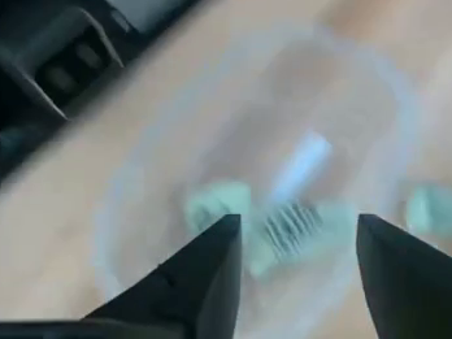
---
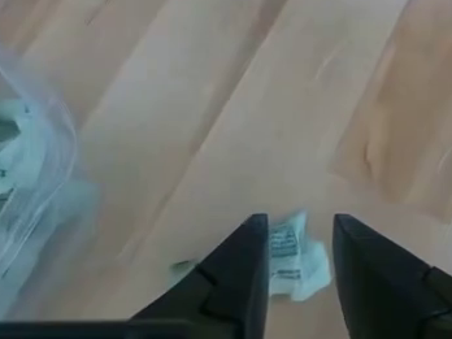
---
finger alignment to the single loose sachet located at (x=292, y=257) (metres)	0.003 left, then 0.012 down
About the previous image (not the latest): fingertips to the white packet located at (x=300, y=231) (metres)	0.081
